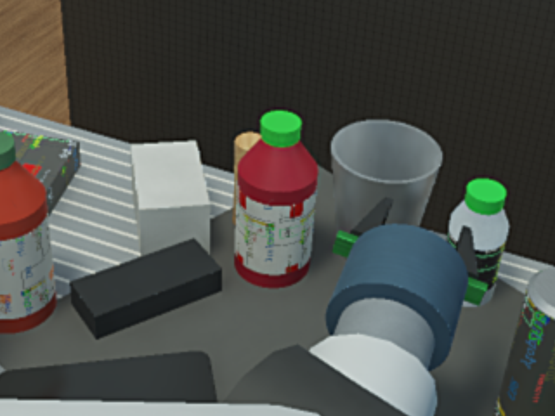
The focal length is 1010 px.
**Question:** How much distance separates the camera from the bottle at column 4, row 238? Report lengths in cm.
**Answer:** 71.8 centimetres

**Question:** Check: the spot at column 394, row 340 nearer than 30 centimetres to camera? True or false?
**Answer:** false

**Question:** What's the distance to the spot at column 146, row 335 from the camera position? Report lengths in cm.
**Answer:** 77.7 centimetres

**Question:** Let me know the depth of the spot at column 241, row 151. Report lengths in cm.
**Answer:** 83.5 centimetres

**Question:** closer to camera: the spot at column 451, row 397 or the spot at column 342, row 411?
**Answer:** the spot at column 342, row 411

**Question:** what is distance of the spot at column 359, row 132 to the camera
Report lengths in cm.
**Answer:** 84.6 centimetres

